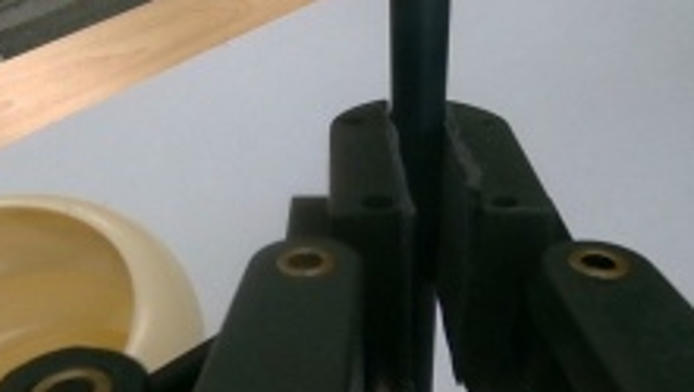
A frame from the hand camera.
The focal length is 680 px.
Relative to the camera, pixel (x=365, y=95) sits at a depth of 0.38 m.
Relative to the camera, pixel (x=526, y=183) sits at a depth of 0.09 m.
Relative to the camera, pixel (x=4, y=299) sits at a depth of 0.21 m.
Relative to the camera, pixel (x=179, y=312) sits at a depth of 0.17 m.
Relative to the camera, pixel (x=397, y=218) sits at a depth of 0.08 m.
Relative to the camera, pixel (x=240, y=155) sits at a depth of 0.34 m.
